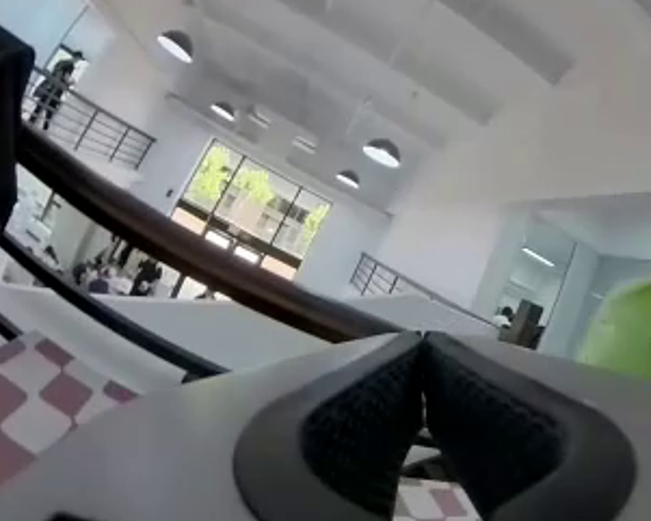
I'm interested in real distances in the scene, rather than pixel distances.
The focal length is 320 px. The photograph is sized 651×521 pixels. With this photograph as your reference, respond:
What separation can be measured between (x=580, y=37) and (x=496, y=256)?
2.399 m

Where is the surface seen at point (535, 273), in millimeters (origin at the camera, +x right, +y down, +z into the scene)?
(2478, 265, 3452)

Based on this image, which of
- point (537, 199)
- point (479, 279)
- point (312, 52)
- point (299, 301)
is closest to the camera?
point (299, 301)

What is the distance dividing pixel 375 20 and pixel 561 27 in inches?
86.00

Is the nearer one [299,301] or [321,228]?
[299,301]

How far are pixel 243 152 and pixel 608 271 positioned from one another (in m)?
6.426

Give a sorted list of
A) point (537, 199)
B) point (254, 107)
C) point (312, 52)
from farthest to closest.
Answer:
1. point (254, 107)
2. point (312, 52)
3. point (537, 199)

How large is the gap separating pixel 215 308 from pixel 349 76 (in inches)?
158.26

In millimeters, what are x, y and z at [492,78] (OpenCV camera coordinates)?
(1880, -2098, 3049)

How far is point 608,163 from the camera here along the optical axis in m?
1.698

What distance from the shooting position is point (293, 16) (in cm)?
366.1

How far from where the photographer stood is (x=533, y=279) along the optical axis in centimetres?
347.6

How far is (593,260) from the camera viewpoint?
328.7cm

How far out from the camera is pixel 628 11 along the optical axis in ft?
4.241

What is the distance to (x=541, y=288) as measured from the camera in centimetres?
349.0

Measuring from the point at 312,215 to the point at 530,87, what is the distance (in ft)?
14.782

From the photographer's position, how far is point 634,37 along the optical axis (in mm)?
1451

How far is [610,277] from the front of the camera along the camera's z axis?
306.0 centimetres

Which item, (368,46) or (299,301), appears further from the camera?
(368,46)

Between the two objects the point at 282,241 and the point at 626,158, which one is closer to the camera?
the point at 626,158

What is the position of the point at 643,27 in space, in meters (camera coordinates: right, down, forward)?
(2.393, -1.730, 1.293)

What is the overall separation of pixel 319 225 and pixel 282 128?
6.645ft

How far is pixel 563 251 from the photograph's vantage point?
3350 millimetres
